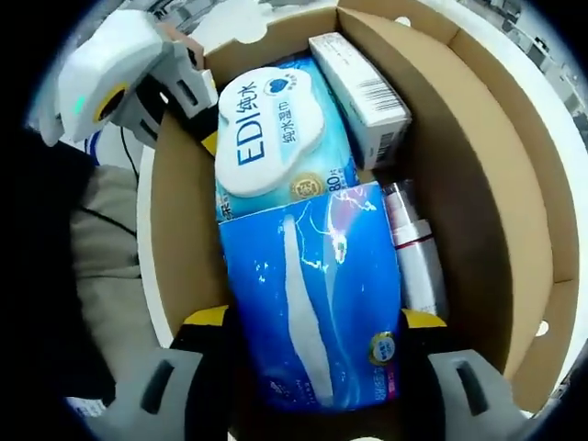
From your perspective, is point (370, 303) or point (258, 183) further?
point (258, 183)

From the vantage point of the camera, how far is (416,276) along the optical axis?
0.10 meters

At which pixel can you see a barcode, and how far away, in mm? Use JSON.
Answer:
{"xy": [364, 85], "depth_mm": 89}

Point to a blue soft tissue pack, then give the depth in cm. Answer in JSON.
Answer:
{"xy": [312, 285], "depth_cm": 8.1}

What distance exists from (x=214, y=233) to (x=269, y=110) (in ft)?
0.32

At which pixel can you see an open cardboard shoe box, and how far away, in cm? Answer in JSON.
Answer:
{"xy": [469, 184], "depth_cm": 6.0}

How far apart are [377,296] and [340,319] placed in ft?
0.06

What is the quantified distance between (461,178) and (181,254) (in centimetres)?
15.1

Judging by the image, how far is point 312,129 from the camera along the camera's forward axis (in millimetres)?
98

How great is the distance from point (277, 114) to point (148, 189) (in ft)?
0.80

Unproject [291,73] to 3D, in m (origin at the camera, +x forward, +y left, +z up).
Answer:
(0.108, 0.013, 0.110)

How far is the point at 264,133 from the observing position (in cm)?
10.3

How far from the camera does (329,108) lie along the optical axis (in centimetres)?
10.5

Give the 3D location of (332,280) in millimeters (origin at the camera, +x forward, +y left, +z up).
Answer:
(81, -10, -24)

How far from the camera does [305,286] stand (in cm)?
8.2

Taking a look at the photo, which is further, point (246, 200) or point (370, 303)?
point (246, 200)

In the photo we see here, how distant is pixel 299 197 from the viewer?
0.11 m

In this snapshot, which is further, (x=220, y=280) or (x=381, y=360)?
(x=220, y=280)

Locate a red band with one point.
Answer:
(414,242)

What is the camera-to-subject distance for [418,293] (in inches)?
3.97

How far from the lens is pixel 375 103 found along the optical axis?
0.284 ft
